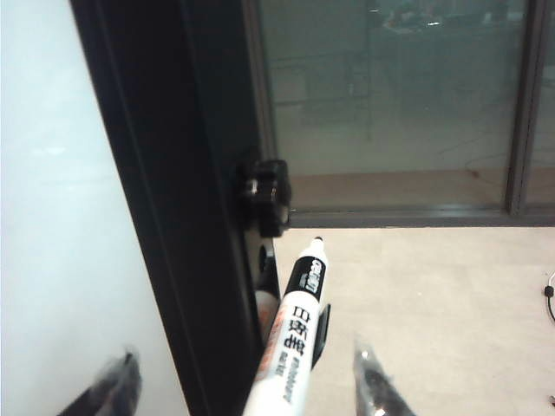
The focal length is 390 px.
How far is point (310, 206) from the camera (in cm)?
190.6
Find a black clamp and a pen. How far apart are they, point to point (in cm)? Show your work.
Black clamp: pixel (266, 195), depth: about 10.5 cm
Pen: pixel (291, 342), depth: about 11.8 cm
Gap in the image plane: about 4.4 cm
Depth gap = 11.8 - 10.5 = 1.3 cm
Straight-line distance = sqrt(gap in the image plane^2 + depth gap^2) = sqrt(4.4^2 + 1.3^2) = 4.6 cm
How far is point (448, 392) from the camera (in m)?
1.027
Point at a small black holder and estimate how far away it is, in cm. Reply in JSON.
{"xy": [320, 334], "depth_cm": 13.0}
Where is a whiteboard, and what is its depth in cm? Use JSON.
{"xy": [52, 217], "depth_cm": 12.8}
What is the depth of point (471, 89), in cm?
156.9
